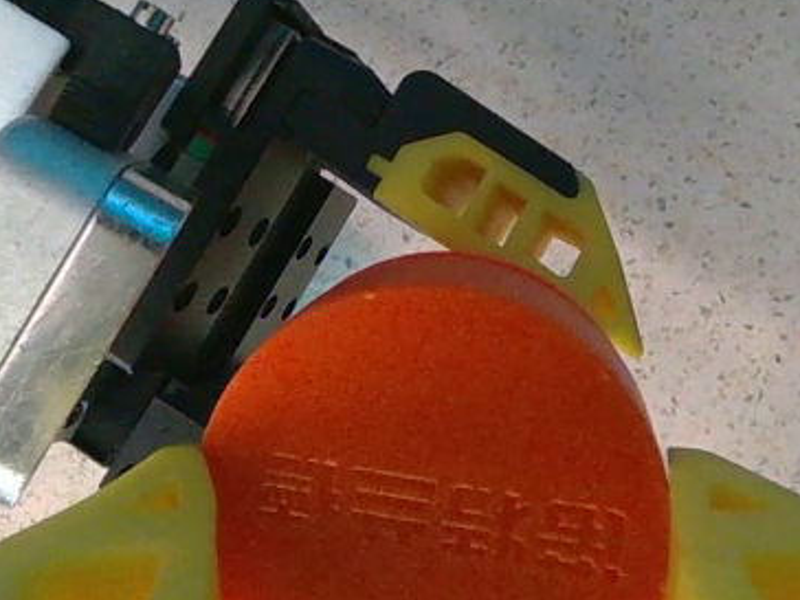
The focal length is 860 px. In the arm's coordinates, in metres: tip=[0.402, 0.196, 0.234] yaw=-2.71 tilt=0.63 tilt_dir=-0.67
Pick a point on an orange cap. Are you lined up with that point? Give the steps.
Orange cap: at (431, 412)
Going straight down, the gripper lands at: (451, 508)
Gap right in the picture ≈ 0.002 m
Gap up in the picture ≈ 0.012 m
Picture right, in the arm's axes = (cos(yaw), sin(yaw)) = (cos(-2.71), sin(-2.71)) = (-0.908, -0.418)
Picture up, in the arm's axes = (-sin(yaw), cos(yaw)) = (0.418, -0.908)
Move = gap right * picture right + gap up * picture up = 0.002 * (-0.908, -0.418) + 0.012 * (0.418, -0.908) = (0.003, -0.012) m
Goal = tip + move = (0.402, 0.196) + (0.003, -0.012) = (0.405, 0.184) m
Length of the move = sqrt(0.003^2 + (-0.012)^2) = 0.012 m
Lined up (within 0.02 m)? 0.012 < 0.02, so yes
